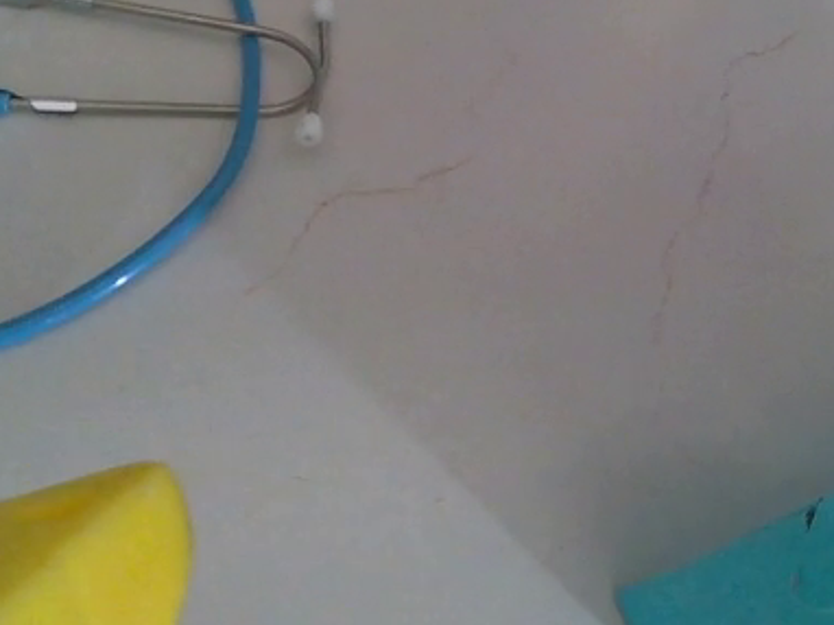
Prompt: Is the box at pixel (760, 593) located at a straight-line distance greater than 30 cm from the gripper's fingertips? Reply YES or NO.
Response: NO

Prompt: How does the blue stethoscope at pixel (249, 57) compare with the box at pixel (760, 593) in distance from the camera? Answer farther or closer.
Response: farther

Prompt: To bring the box at pixel (760, 593) to the blue stethoscope at pixel (249, 57), is the motion to the right or to the left in the image?
Response: left

Prompt: As seen in the frame, should the box at pixel (760, 593) be carried up or down to reach the blue stethoscope at pixel (249, 57)?
Response: up

